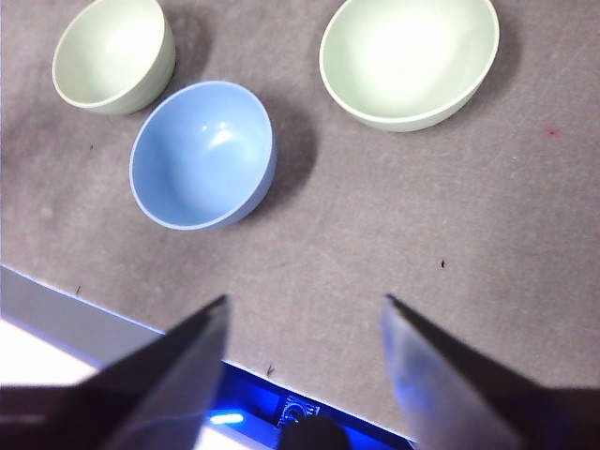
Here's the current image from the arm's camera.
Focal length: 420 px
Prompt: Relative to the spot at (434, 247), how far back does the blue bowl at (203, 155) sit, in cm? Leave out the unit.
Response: 8.8

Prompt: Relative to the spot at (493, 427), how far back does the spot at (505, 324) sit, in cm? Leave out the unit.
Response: 23.5

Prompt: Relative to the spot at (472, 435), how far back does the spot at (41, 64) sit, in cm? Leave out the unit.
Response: 46.2

